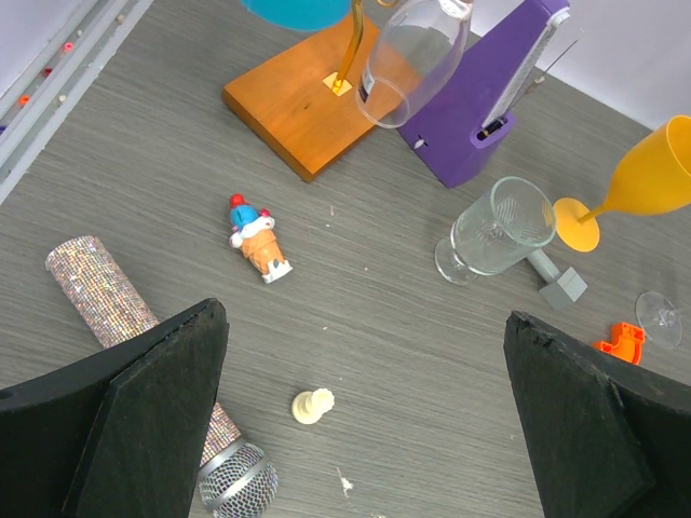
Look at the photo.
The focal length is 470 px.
By my estimate, pixel (671, 164) is 40.8 centimeters from the camera.
By my estimate, pixel (352, 304) is 43.1 centimeters from the camera.
By my estimate, pixel (259, 106) is 45.9 centimeters from the camera.
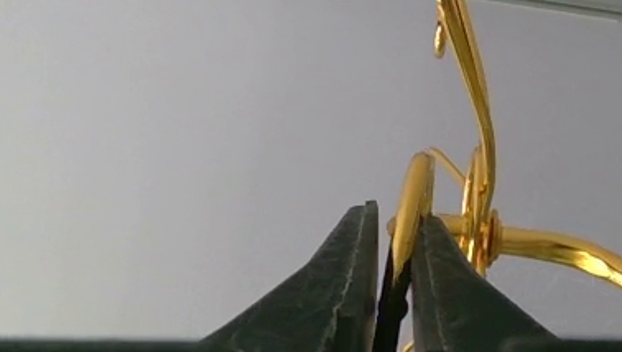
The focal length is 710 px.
By my estimate, pixel (387, 117) is 58.9 centimeters from the camera.
By my estimate, pixel (298, 201) is 59.7 centimeters from the camera.
By my estimate, pixel (2, 295) is 63.2 centimeters from the camera.
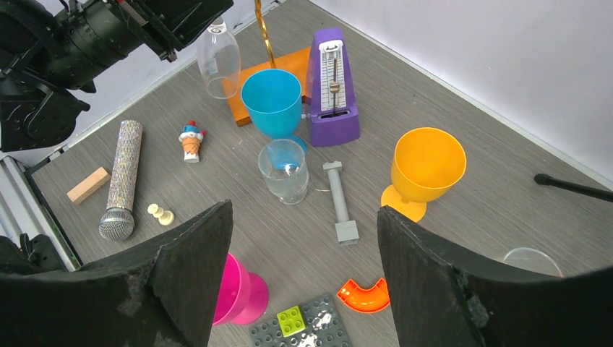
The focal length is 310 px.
By my estimate, pixel (484, 152) is 55.2 centimeters from the camera.
By my estimate, pixel (258, 321) is 45.9 centimeters from the camera.
By my estimate, pixel (40, 50) is 29.6 centimeters from the camera.
